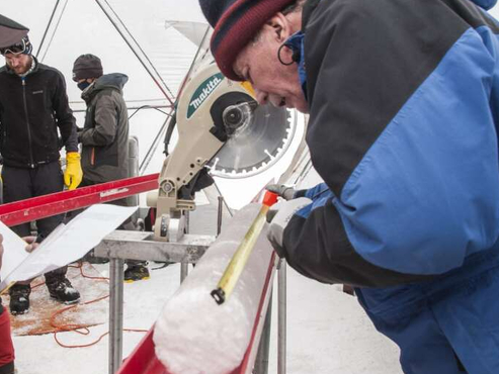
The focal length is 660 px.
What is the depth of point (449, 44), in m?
1.440
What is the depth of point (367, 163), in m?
1.430
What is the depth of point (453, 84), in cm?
143.1
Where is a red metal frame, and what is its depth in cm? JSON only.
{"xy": [58, 203], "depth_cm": 348.4}
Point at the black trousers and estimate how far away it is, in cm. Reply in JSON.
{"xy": [34, 189], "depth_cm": 435.2}
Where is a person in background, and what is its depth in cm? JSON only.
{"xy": [34, 150], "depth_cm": 428.9}
